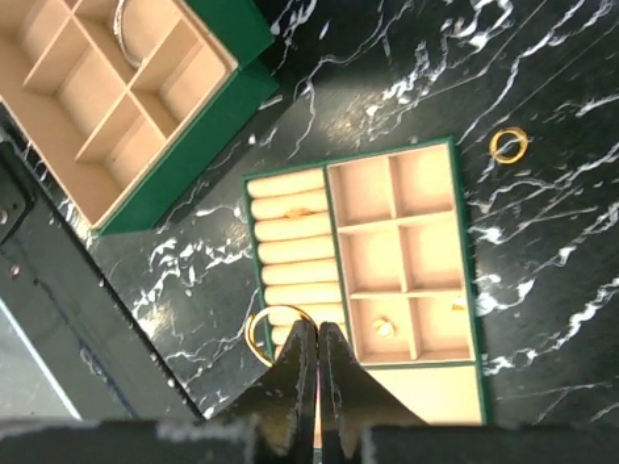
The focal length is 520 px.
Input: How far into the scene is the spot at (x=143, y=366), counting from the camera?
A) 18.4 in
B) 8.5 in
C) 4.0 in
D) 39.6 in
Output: A) 18.4 in
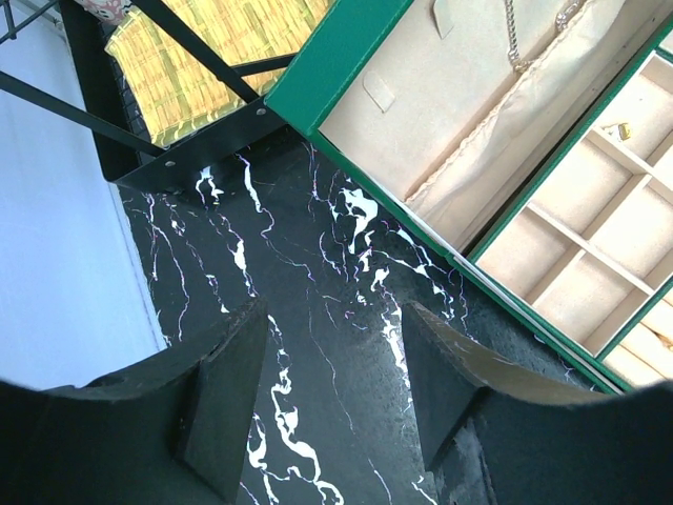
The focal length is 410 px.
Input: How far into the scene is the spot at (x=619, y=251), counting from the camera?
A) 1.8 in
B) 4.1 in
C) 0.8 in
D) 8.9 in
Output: D) 8.9 in
